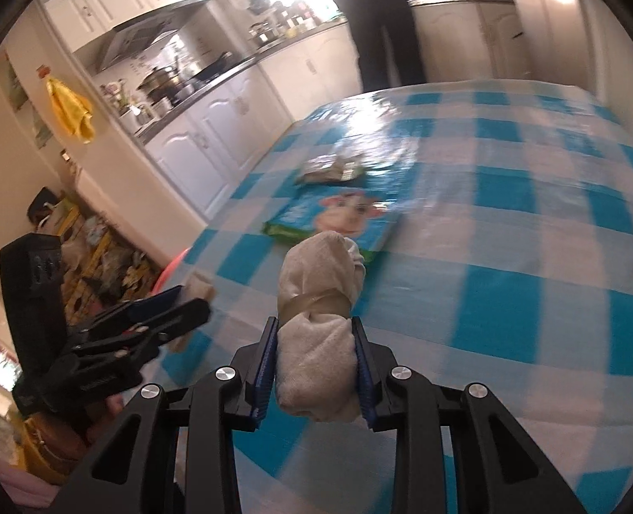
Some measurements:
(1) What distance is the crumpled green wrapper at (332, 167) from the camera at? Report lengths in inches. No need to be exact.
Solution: I'd estimate 10 in.
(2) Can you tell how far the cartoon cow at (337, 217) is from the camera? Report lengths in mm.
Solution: I'd say 209 mm.
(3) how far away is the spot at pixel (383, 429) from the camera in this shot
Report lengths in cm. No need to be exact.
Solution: Close to 6 cm.
